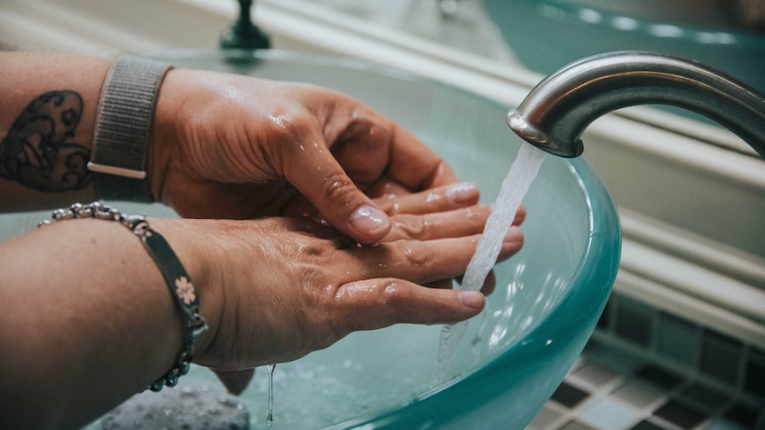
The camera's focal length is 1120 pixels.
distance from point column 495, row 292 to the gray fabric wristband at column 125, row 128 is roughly 18.7cm
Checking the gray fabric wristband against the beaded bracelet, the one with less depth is the beaded bracelet.
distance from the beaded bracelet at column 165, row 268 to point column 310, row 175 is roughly 10.2cm
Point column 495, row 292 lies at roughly 50.4cm from the camera.
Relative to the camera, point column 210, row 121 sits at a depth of 51.2cm.
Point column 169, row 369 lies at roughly 40.7cm from the camera.
